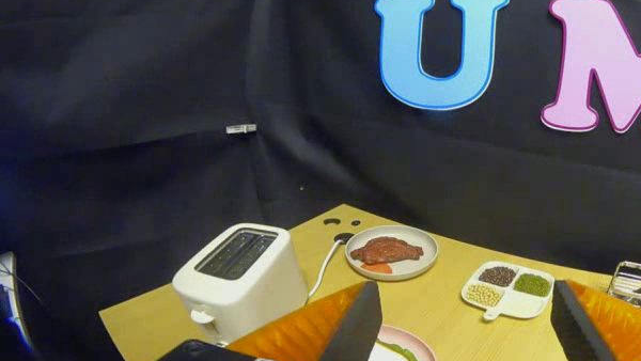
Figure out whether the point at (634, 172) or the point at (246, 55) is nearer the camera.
the point at (634, 172)
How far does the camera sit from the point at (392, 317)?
55.3 cm
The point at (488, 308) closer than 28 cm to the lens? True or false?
false
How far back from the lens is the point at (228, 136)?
111.5 cm
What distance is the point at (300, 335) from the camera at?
11.7 cm
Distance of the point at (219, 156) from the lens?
111.1 cm
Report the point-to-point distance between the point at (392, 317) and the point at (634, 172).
54.2 cm
